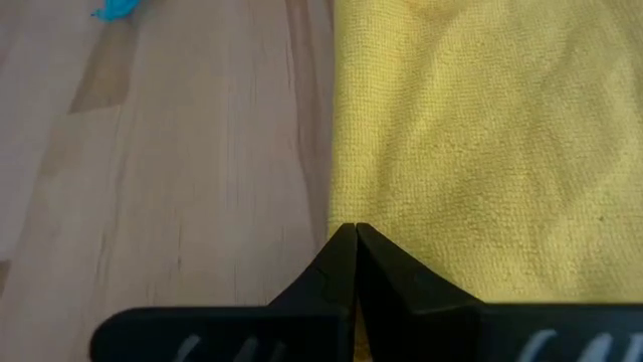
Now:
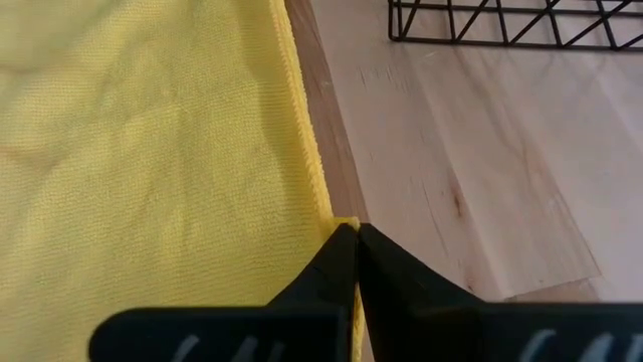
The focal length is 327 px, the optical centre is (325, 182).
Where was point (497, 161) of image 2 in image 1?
out of view
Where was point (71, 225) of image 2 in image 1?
[469, 123]
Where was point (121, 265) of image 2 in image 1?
[545, 168]
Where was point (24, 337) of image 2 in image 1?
[452, 239]
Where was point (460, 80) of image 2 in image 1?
out of view
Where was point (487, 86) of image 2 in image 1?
out of view
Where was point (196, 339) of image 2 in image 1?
on the gripper
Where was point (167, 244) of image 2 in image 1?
[602, 146]
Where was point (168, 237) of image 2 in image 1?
[601, 138]
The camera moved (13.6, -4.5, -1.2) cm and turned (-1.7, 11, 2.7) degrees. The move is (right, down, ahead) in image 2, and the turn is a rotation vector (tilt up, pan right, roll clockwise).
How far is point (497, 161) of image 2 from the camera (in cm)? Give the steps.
Match in image 1: out of view, so can't triangulate
Estimated depth ≈ 15.4 cm
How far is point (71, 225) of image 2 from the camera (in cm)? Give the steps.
Match in image 1: (469, 123)
Lens distortion: small
Without the rotation = (469, 123) rotated by (1.7, -11, -2.7) degrees = (397, 112)
Shift in x = 397 - 71 = 326 px
Pixels from centre = 397 - 325 = 72 px
Depth = (focal length × move right - pixels from centre × move ahead) / shift = (327 × 13.6 - 72 × (-1.2)) / 326 = (4447.2 - (-86.4)) / 326 = 4533.6 / 326 = 13.9 cm
